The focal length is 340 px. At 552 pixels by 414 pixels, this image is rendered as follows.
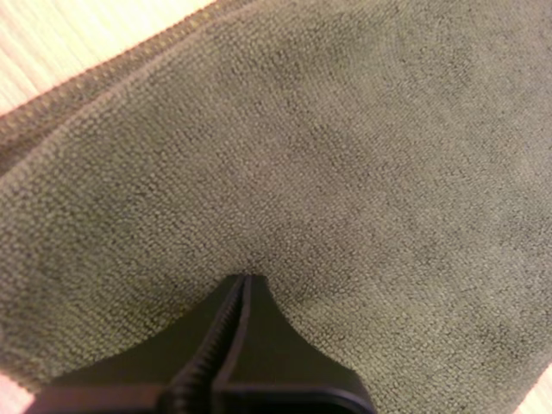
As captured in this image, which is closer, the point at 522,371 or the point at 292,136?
the point at 292,136

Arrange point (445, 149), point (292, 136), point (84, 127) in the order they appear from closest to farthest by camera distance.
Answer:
point (84, 127)
point (292, 136)
point (445, 149)

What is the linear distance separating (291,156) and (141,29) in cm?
7.1

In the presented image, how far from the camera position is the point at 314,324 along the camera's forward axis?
0.468 feet

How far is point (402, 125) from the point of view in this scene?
157mm

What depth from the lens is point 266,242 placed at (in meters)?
0.136

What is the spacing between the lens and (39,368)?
0.362 feet

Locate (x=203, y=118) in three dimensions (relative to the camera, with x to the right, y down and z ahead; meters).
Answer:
(-0.030, -0.033, 0.128)

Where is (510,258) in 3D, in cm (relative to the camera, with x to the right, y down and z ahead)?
(11.9, 2.8, 17.4)

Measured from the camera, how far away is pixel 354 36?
0.145 m

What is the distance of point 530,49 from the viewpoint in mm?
170

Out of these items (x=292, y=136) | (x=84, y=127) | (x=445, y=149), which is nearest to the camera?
(x=84, y=127)

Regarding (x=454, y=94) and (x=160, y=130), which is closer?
(x=160, y=130)

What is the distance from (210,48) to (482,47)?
13.4 cm

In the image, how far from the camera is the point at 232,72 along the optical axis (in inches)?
5.14

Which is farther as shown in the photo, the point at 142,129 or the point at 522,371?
the point at 522,371

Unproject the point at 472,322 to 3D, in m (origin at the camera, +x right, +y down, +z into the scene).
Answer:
(0.095, 0.059, 0.166)

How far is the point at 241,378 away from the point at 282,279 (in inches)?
3.02

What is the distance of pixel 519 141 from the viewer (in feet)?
0.573

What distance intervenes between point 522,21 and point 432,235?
0.378 ft

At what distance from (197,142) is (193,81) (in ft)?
0.076

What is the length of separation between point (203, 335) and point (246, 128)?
0.081 m

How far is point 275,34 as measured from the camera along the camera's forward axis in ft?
0.435
